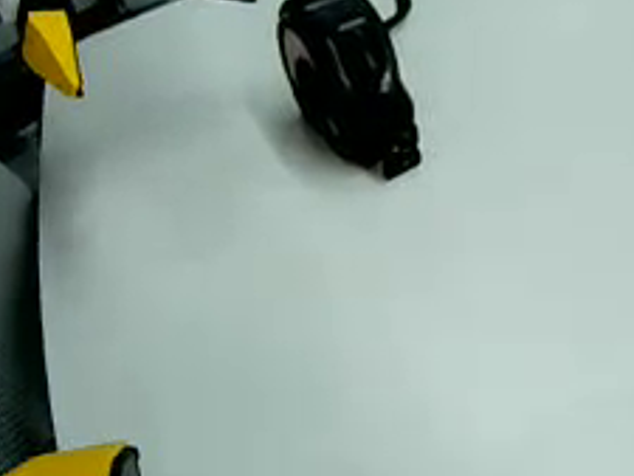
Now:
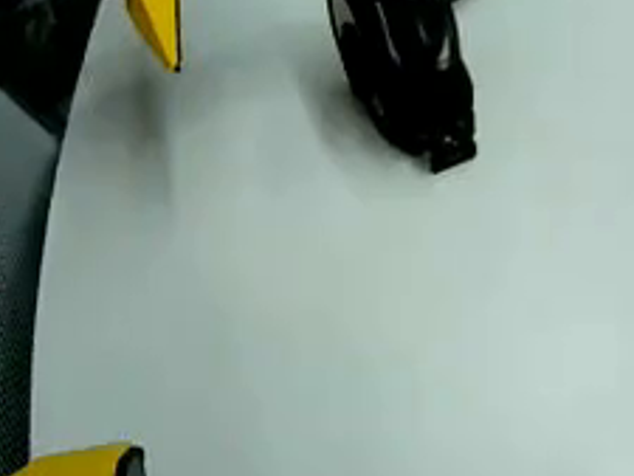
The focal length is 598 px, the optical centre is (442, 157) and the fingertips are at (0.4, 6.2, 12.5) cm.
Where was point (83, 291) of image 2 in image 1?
[84, 316]
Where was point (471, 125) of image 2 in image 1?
[415, 136]
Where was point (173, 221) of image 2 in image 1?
[153, 247]
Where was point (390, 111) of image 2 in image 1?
[344, 130]
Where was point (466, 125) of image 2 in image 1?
[411, 136]
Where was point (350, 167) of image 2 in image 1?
[309, 183]
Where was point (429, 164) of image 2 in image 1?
[382, 174]
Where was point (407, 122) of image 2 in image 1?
[358, 139]
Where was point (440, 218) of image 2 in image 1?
[394, 223]
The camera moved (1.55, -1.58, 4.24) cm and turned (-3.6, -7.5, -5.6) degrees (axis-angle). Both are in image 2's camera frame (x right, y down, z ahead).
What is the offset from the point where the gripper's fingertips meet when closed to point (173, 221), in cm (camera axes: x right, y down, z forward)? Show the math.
Match in image 1: (153, 247)
Lens distortion: too large to triangulate
Estimated depth ≈ 26.7 cm
Right of the camera ≈ -13.0 cm
Down from the camera ≈ 3.1 cm
From the fingertips = (right, down, depth) - fingertips = (-13.0, 3.1, 26.7) - (0.4, 6.2, 12.5) = (-13.4, -3.1, 14.2) cm
Would the fingertips close on that exact spot? no
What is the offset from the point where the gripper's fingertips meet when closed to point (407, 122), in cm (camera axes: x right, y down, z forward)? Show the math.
Match in image 1: (358, 139)
Lens distortion: small
With the camera's turn undone = (358, 139) rotated by (3.6, 7.5, 5.6) degrees = (441, 97)
Disparity in x = 441 - 407 = 34 px
Pixels from centre = 441 - 442 = -1 px
Depth = (focal length * move right - pixels from centre * move ahead) / disparity = (598 * 1.55 - (-1) * 4.24) / 34 = (926.9 - (-4.24)) / 34 = 931.14 / 34 = 27.4 cm
Right of the camera = (x - centre x) * depth / focal length = (407 - 442) * 27.4 / 598 = -1.6 cm
Down from the camera = (y - centre y) * depth / focal length = (122 - 157) * 27.4 / 598 = -1.6 cm
From the fingertips = (right, down, depth) - fingertips = (-1.6, -1.6, 27.4) - (0.4, 6.2, 12.5) = (-2.0, -7.8, 14.9) cm
Would the fingertips close on that exact spot? no
